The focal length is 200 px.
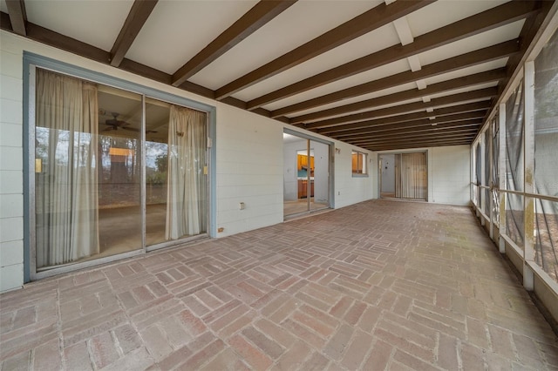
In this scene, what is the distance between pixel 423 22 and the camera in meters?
1.79

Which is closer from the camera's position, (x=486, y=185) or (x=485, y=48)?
(x=485, y=48)

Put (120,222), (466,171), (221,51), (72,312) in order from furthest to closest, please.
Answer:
(466,171), (120,222), (221,51), (72,312)

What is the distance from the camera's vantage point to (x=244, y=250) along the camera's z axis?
2.85m

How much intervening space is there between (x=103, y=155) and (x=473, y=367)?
12.2 feet

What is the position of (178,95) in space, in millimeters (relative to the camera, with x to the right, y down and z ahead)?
(-1480, -1326, 2963)

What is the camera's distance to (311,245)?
121 inches

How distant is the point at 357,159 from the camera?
8.42m

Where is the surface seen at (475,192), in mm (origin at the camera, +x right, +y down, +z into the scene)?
(6052, 201, 6207)

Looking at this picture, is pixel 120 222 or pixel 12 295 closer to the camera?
pixel 12 295

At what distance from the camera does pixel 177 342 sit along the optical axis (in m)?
1.26

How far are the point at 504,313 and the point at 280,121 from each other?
168 inches

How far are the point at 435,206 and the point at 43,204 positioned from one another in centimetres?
938

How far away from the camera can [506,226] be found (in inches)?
108

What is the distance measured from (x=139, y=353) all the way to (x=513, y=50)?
400 centimetres

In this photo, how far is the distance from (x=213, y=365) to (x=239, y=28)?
2.46 m

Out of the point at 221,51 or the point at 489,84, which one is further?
the point at 489,84

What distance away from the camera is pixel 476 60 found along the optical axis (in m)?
2.18

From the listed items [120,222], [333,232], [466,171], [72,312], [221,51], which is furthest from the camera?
[466,171]

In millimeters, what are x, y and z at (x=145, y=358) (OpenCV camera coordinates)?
(-762, 985, 1147)

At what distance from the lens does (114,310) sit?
1570 millimetres

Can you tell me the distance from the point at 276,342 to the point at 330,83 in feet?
9.56

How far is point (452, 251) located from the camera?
280 centimetres
